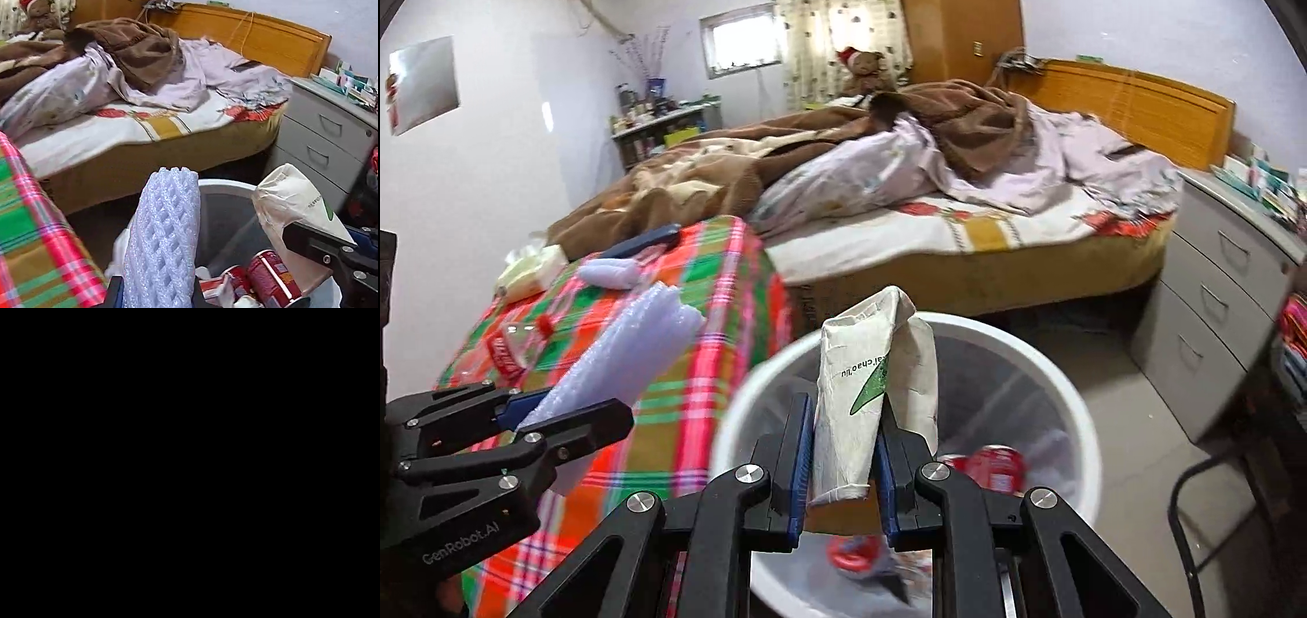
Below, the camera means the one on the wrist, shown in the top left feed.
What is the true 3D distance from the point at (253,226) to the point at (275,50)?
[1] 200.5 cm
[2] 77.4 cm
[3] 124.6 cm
3
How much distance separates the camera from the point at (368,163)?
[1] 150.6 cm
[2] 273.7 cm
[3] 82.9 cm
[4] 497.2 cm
3
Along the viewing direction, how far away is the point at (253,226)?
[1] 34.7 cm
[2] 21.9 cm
1
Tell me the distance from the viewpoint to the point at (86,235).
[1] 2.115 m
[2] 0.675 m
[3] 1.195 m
2
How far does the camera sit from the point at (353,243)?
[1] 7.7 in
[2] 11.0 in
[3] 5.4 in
3
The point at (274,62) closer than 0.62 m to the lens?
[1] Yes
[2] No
2
